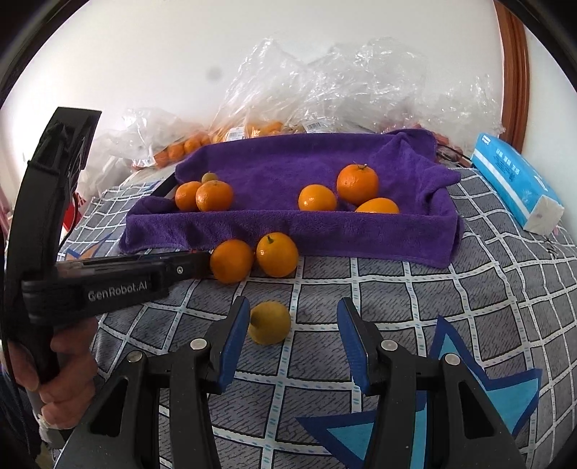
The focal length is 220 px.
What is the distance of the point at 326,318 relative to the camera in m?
0.137

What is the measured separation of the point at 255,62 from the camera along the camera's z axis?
30.2 cm

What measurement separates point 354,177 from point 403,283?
4.16 inches

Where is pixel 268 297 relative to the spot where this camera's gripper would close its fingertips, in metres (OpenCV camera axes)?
(-0.018, 0.000, 0.024)

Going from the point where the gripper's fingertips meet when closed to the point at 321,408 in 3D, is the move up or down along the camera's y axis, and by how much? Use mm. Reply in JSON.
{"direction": "down", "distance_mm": 49}

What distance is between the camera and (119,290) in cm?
7.9

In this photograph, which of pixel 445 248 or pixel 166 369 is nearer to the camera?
pixel 166 369

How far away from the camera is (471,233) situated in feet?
0.507

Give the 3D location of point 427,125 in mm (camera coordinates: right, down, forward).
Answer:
(252, -226, 315)

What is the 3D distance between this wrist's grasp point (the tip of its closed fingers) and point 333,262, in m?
0.057

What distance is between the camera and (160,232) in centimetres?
19.6

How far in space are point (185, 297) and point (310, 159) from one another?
0.243 metres

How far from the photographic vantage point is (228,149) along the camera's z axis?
12.90 inches

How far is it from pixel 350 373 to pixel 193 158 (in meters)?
0.350

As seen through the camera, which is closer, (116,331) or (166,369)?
(166,369)

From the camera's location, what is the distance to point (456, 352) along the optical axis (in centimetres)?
10.0

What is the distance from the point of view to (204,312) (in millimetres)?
150

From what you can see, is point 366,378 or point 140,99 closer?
point 366,378

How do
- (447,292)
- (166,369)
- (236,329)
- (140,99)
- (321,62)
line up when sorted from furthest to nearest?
(140,99), (321,62), (447,292), (236,329), (166,369)

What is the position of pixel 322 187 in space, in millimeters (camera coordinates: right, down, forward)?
(26, -52, 192)

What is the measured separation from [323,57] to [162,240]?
0.441 metres

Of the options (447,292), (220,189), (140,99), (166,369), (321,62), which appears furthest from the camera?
(140,99)

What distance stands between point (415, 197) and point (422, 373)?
191 mm

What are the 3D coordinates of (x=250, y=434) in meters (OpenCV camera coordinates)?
(-0.022, 0.097, 0.083)

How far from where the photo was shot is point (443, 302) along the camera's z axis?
12.7 centimetres

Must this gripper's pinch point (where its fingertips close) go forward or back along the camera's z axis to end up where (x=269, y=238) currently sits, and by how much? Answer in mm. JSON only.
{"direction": "forward", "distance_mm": 24}

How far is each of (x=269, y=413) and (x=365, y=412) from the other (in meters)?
0.050
